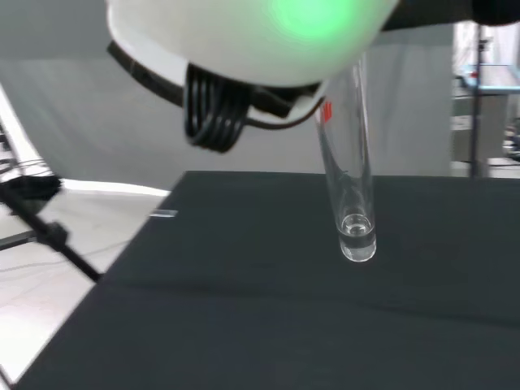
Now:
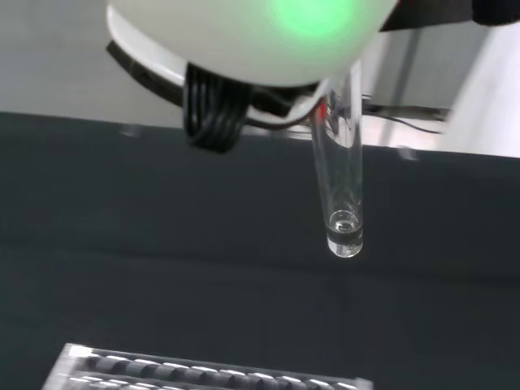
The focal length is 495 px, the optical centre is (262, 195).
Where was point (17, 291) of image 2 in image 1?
[297, 343]
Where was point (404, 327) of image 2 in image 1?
out of view
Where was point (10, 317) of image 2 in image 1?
[297, 370]
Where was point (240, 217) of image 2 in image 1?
[505, 270]
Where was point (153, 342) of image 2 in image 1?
out of view
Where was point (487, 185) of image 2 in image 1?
out of view
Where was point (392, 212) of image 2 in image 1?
out of view
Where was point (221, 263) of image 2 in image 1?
[496, 323]
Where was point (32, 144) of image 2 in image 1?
[278, 200]
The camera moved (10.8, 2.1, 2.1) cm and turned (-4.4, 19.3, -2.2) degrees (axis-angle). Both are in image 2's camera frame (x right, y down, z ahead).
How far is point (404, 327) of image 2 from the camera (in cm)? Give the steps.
Match in image 1: out of view, so can't triangulate
Depth by eye ≈ 56.5 cm
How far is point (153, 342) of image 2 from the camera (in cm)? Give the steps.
Match in image 1: out of view, so can't triangulate
Depth by eye ≈ 51.5 cm
